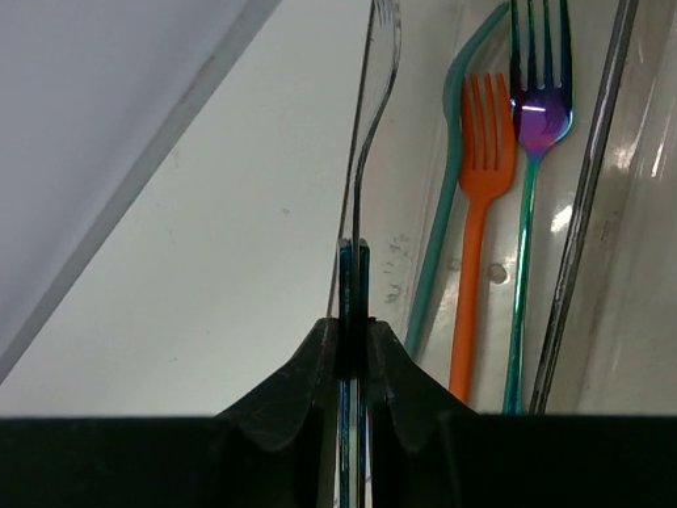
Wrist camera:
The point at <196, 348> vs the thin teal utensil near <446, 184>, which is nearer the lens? The thin teal utensil near <446, 184>
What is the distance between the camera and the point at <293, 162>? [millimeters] 275 mm
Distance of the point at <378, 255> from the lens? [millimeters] 243 mm
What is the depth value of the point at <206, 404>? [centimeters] 32.7 cm
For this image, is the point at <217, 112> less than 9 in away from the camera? Nope
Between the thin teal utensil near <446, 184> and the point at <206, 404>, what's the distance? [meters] 0.213 m
